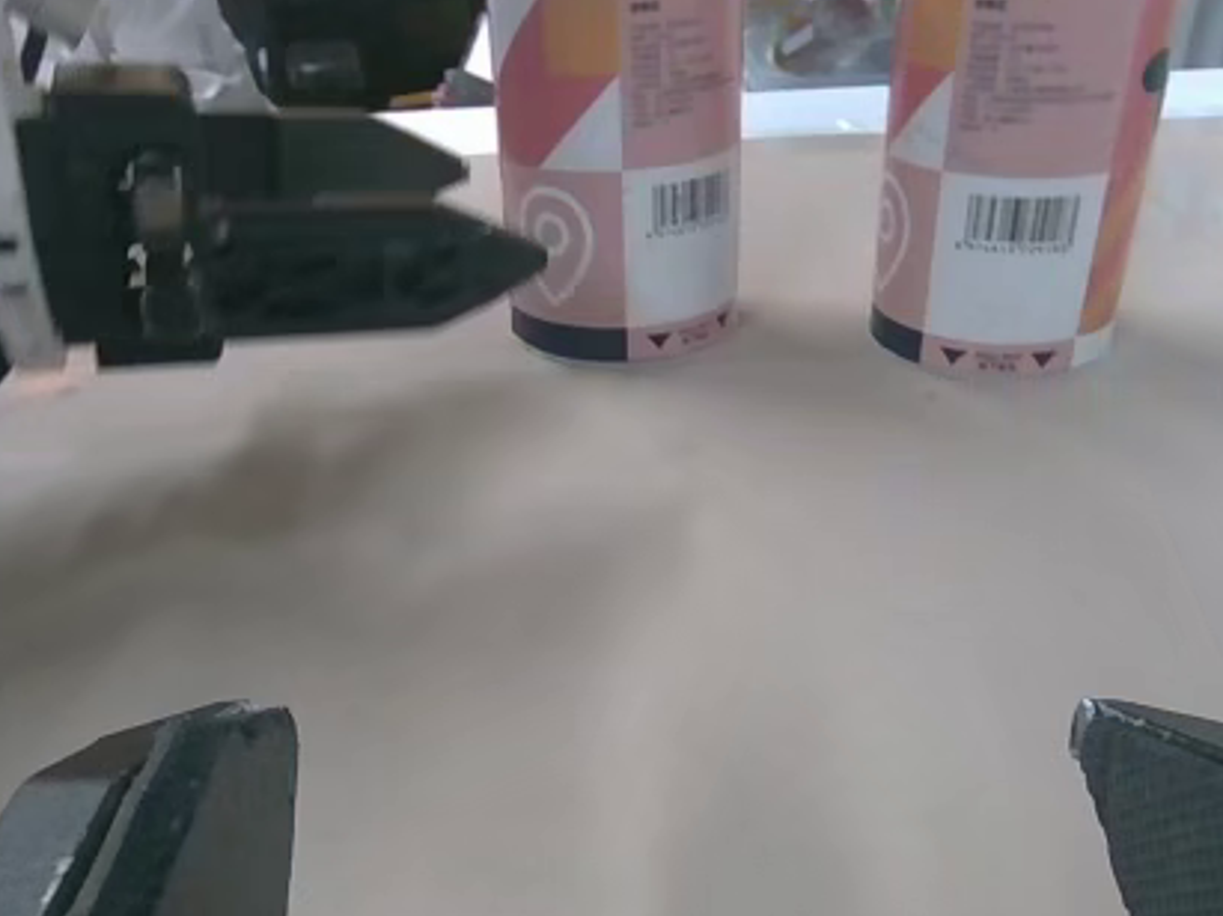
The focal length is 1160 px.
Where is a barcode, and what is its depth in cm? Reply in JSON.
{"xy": [995, 218], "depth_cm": 28.6}
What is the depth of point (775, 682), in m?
0.210
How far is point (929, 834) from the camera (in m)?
0.177
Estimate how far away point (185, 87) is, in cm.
23.5
